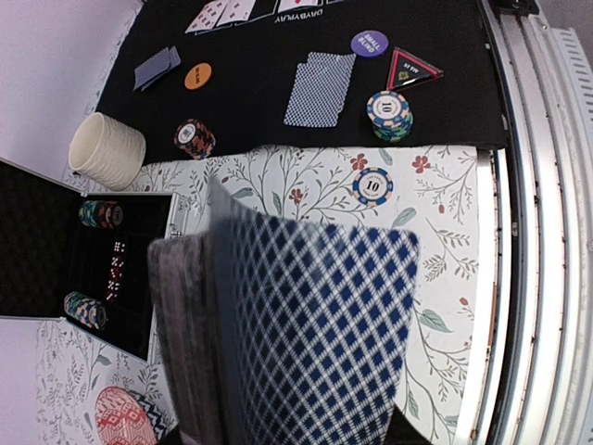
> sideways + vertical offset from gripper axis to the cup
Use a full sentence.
The in-plane displacement between the gripper axis and the cup amounts to 25.1 cm left and 1.1 cm up.
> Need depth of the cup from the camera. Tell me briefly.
The cup appears at a camera distance of 36.6 cm.
